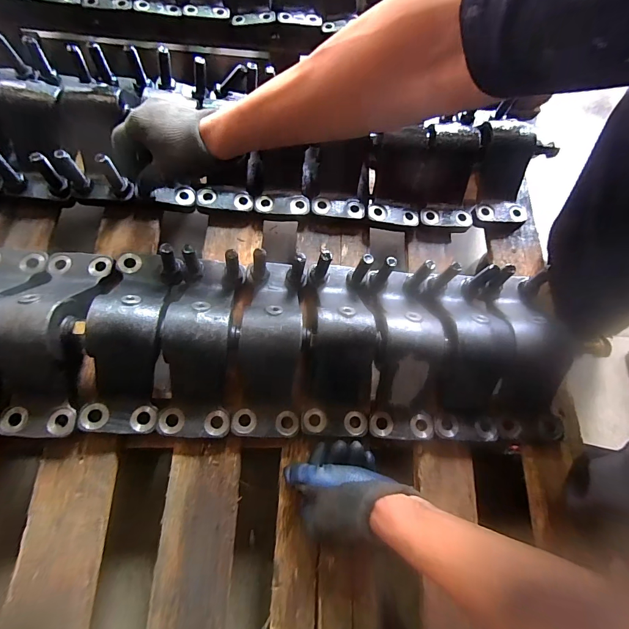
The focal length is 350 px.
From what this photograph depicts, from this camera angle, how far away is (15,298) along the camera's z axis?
1.182 ft

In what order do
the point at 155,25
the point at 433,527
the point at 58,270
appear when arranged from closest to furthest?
the point at 433,527
the point at 58,270
the point at 155,25

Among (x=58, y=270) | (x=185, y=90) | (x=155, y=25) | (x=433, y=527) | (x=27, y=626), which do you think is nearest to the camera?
(x=433, y=527)

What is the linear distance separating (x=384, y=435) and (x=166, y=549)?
0.27 metres

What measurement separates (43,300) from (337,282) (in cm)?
34.3

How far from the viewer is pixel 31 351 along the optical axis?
35.2cm

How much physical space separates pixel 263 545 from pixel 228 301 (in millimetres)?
356

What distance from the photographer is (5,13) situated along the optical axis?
22.83 inches

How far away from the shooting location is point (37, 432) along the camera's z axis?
0.38 metres

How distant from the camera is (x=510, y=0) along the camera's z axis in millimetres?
206

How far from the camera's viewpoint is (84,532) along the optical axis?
36.9 centimetres

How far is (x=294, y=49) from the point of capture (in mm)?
670

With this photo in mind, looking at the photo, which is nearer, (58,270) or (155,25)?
(58,270)

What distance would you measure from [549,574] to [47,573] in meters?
0.46

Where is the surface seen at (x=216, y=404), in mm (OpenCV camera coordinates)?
(-117, 108, 412)

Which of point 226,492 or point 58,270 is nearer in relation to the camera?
point 226,492

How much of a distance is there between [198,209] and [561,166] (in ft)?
1.83

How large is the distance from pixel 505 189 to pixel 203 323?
504 mm

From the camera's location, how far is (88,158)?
1.665 ft

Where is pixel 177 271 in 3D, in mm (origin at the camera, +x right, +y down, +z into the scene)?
(-185, -57, 463)

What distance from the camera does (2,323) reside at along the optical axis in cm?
34.3

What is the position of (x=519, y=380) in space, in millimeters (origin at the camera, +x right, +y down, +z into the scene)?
(254, 82, 439)
